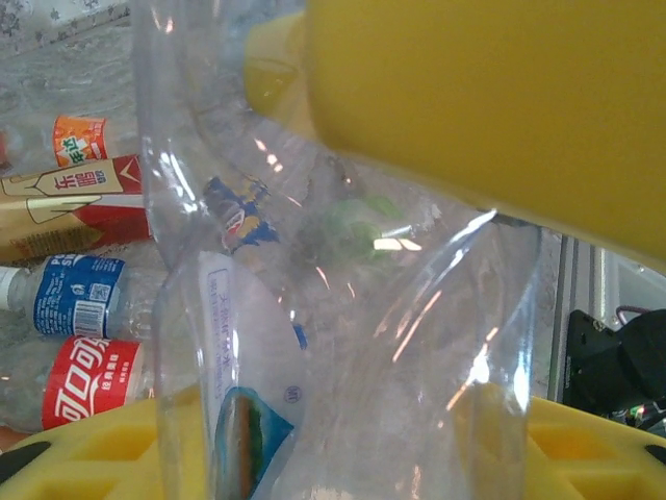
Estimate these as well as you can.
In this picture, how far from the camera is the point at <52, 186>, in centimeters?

Around 31.4 centimeters.

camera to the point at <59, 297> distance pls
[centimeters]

Roughly 27.7 centimeters.

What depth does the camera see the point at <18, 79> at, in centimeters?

44.2 centimeters, roughly.

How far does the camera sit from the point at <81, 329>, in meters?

I'd say 0.283 meters.

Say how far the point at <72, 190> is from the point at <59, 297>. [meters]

I'd say 0.092 meters.

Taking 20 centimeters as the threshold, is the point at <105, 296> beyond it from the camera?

yes

